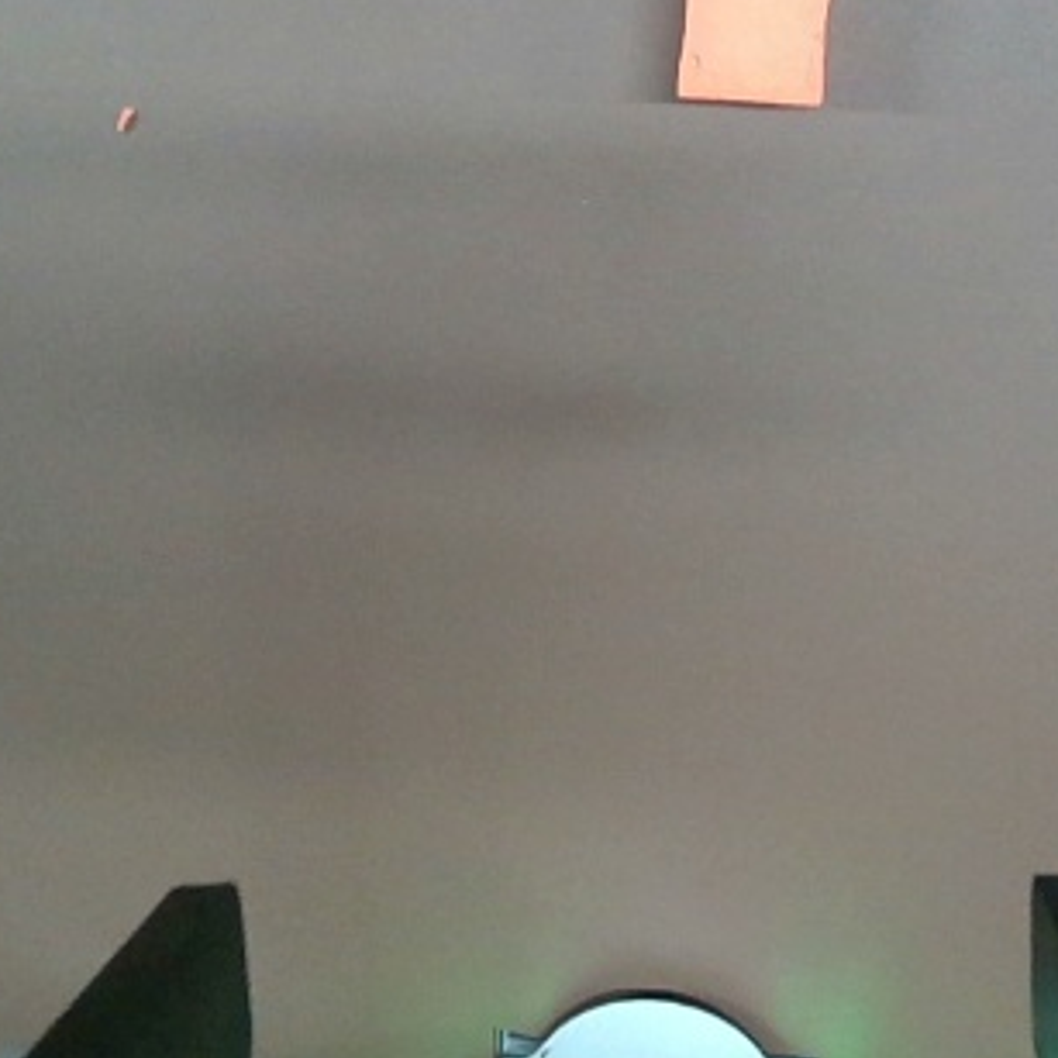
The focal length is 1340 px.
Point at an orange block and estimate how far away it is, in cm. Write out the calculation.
Pixel: (756, 36)
Endpoints: (686, 17), (824, 26)
Size in the image = √((824 − 686)² + (26 − 17)²) = 138 px
Actual size ≈ 5.5 cm
Depth = focal length × actual size ÷ size in the image = 1340 × 5.5 ÷ 138 = 53.4 cm
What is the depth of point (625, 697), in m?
0.704
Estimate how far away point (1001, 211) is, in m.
0.610
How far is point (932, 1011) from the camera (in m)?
0.758
